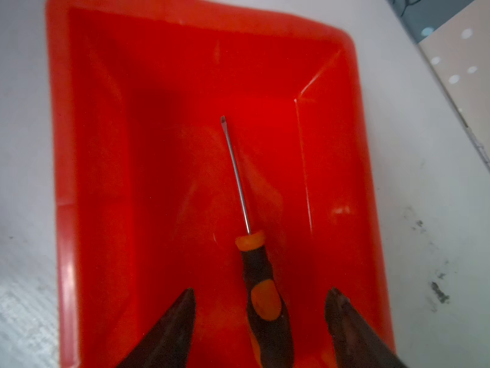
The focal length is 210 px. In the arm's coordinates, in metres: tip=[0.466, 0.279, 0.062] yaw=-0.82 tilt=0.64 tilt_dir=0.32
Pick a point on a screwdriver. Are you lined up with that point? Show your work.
Screwdriver: at (263, 287)
Spot straight below the gripper: (246, 279)
Error right in the image ≈ 0.009 m
Error up in the image ≈ -0.004 m
Image right, in the arm's axes = (cos(yaw), sin(yaw)) = (cos(-0.82), sin(-0.82)) = (0.682, -0.731)
Image up, in the arm's axes = (-sin(yaw), cos(yaw)) = (0.731, 0.682)
Move = error right · image right + error up · image up = 0.009 · (0.682, -0.731) + (-0.004) · (0.731, 0.682) = (0.003, -0.009) m
Target = tip + move = (0.466, 0.279) + (0.003, -0.009) = (0.469, 0.270) m
Distance to move = √(0.003² + (-0.009)²) = 0.009 m
Lined up (within 0.02 m)? 0.009 < 0.02, so yes
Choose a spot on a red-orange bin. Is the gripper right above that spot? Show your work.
Red-orange bin: at (61, 159)
Spot straight below the gripper: (246, 279)
Error right in the image ≈ -0.073 m
Error up in the image ≈ 0.054 m
Image right, in the arm's axes = (cos(yaw), sin(yaw)) = (cos(-0.82), sin(-0.82)) = (0.682, -0.731)
Image up, in the arm's axes = (-sin(yaw), cos(yaw)) = (0.731, 0.682)
Move = error right · image right + error up · image up = -0.073 · (0.682, -0.731) + 0.054 · (0.731, 0.682) = (-0.010, 0.090) m
Target = tip + move = (0.466, 0.279) + (-0.010, 0.090) = (0.456, 0.369) m
Distance to move = √((-0.010)² + 0.090²) = 0.091 m
Lined up (within 0.02 m)? 0.091 ≥ 0.02, so no
